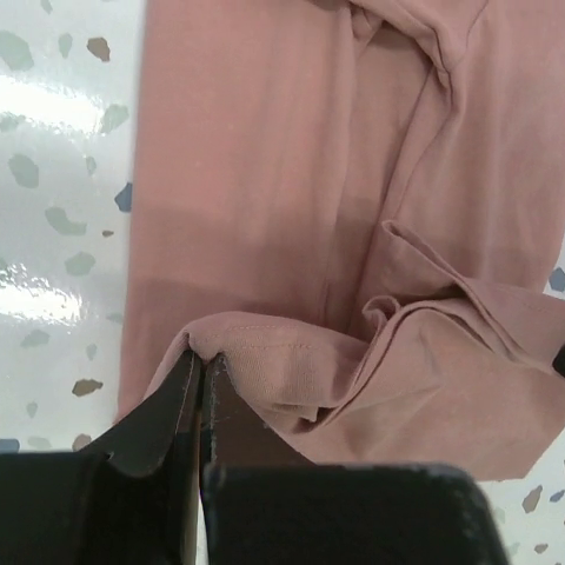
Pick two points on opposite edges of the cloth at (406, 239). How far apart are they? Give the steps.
True size ≈ 23.0 cm
Edges: (131, 239), (560, 239)
Size in pixels = 560 − 131 = 429 px
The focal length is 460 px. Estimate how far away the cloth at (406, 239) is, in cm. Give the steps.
Depth = focal length × true size ÷ size in pixels = 460 × 23.0 ÷ 429 = 24.7 cm
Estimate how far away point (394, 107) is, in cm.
22.7
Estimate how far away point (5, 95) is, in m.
0.199
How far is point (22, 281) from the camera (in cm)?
21.7
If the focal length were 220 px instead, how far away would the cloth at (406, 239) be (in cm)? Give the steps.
Depth = focal length × true size ÷ size in pixels = 220 × 23.0 ÷ 429 = 11.8 cm
